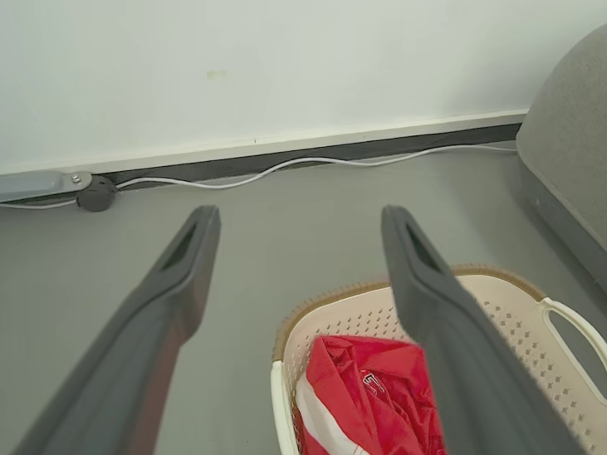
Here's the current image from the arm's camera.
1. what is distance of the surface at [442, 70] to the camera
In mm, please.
638 millimetres
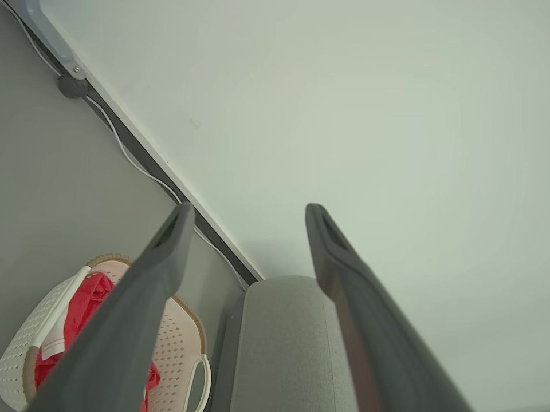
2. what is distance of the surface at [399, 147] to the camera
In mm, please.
635 millimetres
